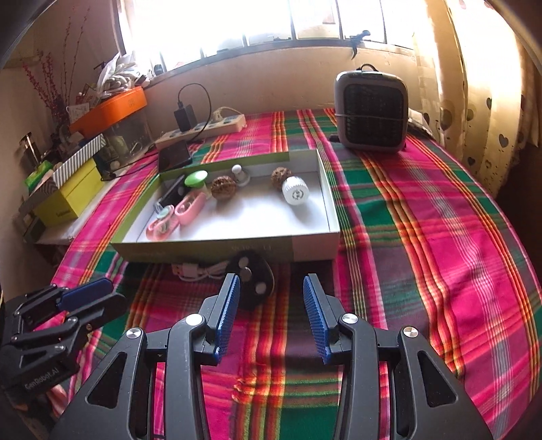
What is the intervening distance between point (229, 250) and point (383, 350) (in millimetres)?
140

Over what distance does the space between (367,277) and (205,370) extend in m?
0.15

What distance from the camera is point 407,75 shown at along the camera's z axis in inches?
15.85

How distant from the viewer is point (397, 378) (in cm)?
5.1

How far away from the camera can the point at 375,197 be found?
0.729 feet

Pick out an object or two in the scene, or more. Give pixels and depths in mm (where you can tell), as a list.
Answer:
- grey heater (371,108): 245 mm
- black key fob (252,279): 159 mm
- white round cap (295,191): 219 mm
- white USB cable (196,270)

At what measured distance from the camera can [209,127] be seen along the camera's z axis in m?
0.46

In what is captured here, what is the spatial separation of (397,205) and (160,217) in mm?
278

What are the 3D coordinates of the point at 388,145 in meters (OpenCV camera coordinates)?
(0.186, -0.129, 0.270)

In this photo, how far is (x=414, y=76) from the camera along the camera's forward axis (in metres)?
0.40

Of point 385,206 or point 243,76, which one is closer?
point 385,206

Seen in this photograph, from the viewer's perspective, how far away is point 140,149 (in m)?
0.56

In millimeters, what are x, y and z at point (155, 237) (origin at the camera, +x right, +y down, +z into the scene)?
(-129, 12, 212)

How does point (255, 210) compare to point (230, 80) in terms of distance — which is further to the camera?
point (230, 80)

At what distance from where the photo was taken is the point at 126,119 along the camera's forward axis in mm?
470

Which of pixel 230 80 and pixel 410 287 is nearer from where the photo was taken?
pixel 410 287

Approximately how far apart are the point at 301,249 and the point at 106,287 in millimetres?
178

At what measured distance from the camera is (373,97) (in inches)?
9.15
